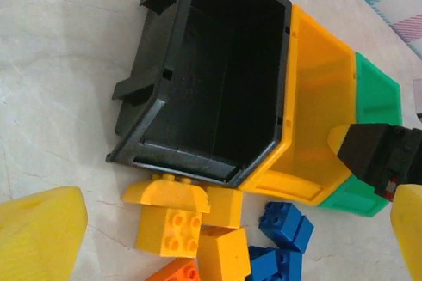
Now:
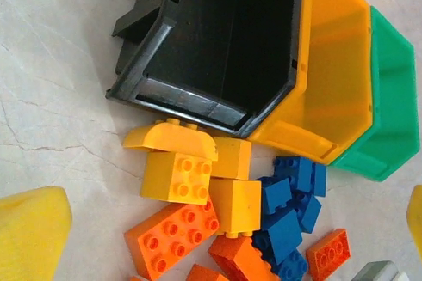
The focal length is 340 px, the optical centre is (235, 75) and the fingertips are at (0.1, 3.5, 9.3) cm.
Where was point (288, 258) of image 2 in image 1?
out of view
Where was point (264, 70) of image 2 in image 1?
[253, 126]
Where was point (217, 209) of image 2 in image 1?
[205, 261]
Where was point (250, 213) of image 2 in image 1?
[238, 262]
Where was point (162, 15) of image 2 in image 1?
[156, 92]
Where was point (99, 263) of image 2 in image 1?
out of view
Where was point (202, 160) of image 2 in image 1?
[193, 214]
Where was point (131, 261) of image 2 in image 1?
out of view
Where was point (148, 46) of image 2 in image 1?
[144, 119]
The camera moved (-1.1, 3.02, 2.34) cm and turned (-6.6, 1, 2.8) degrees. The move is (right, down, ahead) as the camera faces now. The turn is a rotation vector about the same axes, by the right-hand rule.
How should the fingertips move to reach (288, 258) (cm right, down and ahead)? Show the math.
Match in image 1: out of view, so can't triangulate
Depth ~ 29.5 cm
Right of the camera ~ 4.6 cm
Down from the camera ~ 16.1 cm
Offset = (right, down, depth) - fingertips = (4.6, 16.1, 29.5) - (0.1, 3.5, 9.3) = (4.5, 12.6, 20.2) cm
Between the fingers? no
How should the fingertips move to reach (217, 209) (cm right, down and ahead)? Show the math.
Match in image 1: (205, 261)
Lens distortion: too large to triangulate
Depth ~ 26.0 cm
Right of the camera = (x - centre x) * depth / focal length = (217 - 235) * 26.0 / 340 = -1.4 cm
Down from the camera = (y - centre y) * depth / focal length = (209 - 75) * 26.0 / 340 = 10.2 cm
Offset = (right, down, depth) - fingertips = (-1.4, 10.2, 26.0) - (0.1, 3.5, 9.3) = (-1.5, 6.7, 16.7) cm
Between the fingers? no
